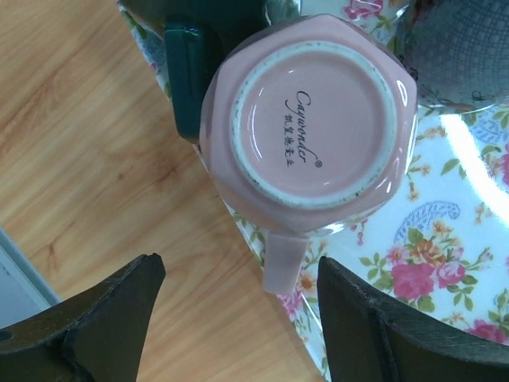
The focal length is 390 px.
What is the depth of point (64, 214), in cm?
24.4
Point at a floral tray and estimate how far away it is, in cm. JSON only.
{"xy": [485, 248], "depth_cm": 22.2}
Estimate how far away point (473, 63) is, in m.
0.154
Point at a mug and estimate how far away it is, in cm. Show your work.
Position in the image: (309, 113)
Edge pixels: (227, 203), (389, 52)
Size in pixels = sqrt((389 - 227)**2 + (203 - 52)**2) = 221 px
Real size ~ 6.5 cm
Distance from the camera = focal length * real size / size in pixels = 390 * 6.5 / 221 = 11.5 cm
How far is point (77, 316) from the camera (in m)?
0.088
